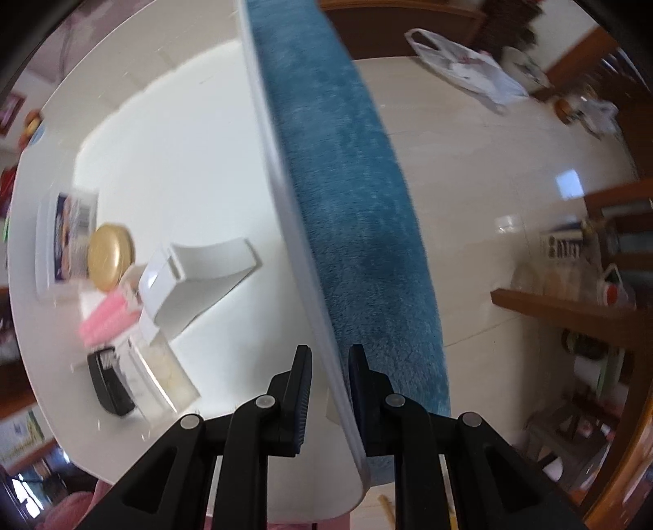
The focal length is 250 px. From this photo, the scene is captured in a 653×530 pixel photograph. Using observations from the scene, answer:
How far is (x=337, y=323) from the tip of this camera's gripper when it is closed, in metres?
0.018

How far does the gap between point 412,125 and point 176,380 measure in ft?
3.157

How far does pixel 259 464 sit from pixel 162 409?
0.502ft

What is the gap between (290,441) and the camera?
0.066 m

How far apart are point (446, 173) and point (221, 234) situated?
0.846 metres

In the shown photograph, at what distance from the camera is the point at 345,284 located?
133mm

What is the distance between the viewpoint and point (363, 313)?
0.438 ft

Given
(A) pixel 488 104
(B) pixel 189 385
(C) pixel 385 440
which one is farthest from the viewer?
(A) pixel 488 104

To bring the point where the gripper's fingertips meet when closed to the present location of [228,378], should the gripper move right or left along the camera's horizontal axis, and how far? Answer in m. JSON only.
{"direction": "left", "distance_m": 0.068}

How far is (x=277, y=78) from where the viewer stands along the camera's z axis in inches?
4.79

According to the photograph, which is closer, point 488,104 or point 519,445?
point 488,104

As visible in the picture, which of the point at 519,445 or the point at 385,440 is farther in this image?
the point at 519,445

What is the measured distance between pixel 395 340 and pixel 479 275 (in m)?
0.802

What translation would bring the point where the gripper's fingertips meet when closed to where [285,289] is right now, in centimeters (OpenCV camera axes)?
(-2.7, -3.6, 1.2)

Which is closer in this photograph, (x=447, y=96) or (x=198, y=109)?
(x=198, y=109)

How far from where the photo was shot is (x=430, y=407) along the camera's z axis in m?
0.138

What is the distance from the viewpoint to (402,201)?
13.1 centimetres

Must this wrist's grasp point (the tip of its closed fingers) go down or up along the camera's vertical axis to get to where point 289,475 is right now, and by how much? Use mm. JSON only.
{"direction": "down", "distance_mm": 111}

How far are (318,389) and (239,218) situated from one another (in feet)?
0.370

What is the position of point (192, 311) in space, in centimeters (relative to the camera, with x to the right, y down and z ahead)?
(-7.6, 1.3, 12.4)

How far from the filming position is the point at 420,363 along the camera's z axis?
135 mm

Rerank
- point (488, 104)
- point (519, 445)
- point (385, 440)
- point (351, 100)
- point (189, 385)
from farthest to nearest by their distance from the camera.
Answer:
point (519, 445), point (488, 104), point (189, 385), point (351, 100), point (385, 440)

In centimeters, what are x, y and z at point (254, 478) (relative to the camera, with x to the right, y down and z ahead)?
(-1.9, 4.7, 4.6)

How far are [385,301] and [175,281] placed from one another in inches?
4.04

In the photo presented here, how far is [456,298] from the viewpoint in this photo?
77.8cm

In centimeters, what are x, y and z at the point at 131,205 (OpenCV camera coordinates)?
(-15.4, -6.4, 14.1)

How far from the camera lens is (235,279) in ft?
0.421
